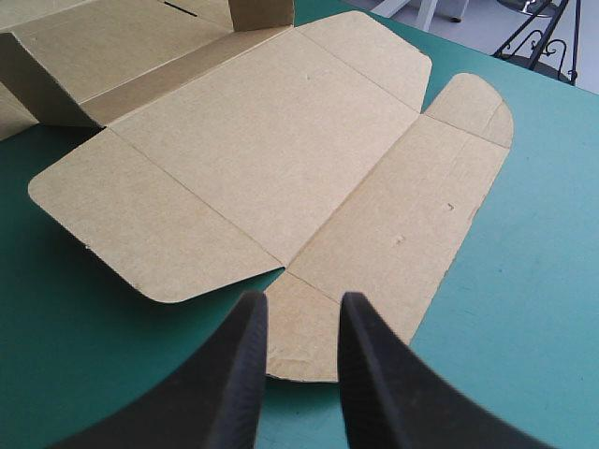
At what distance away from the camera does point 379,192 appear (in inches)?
16.30

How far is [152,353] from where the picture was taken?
285 millimetres

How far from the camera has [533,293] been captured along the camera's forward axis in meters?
0.35

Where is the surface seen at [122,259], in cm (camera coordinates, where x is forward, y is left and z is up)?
(28.4, 10.8, -3.5)

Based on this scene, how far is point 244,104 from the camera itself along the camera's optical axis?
1.391 feet

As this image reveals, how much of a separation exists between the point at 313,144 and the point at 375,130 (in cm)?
8.5

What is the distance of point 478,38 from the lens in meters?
2.58

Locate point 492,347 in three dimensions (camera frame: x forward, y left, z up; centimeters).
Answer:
(31.6, -13.1, -9.8)

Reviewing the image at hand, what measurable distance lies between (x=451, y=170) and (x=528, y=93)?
0.22 metres

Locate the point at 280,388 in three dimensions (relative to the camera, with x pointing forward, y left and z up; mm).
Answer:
(278, 11, -111)

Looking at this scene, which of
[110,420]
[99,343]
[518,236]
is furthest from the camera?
[518,236]

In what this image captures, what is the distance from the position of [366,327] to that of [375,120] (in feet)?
1.33

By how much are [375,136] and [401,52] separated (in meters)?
0.17

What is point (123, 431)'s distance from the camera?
0.06 m

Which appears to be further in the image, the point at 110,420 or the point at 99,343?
the point at 99,343

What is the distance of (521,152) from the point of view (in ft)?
1.59

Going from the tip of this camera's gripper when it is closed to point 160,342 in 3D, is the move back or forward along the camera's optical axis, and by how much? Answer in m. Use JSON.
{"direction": "forward", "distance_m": 0.168}

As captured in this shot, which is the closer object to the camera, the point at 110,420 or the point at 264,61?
the point at 110,420

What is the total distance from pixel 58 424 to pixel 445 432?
254 mm

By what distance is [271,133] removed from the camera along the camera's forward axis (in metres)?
0.41

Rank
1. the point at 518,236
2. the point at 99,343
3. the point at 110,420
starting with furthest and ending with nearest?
the point at 518,236 > the point at 99,343 > the point at 110,420

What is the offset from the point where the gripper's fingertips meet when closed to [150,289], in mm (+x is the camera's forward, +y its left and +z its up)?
(154, 90, -19)

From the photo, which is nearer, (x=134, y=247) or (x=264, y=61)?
(x=134, y=247)

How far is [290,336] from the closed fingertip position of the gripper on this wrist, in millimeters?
188

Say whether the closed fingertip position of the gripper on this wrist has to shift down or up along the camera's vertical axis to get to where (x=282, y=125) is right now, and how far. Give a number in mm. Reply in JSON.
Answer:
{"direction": "up", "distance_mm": 103}

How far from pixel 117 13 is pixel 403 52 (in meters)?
0.37

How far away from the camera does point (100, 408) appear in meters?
0.26
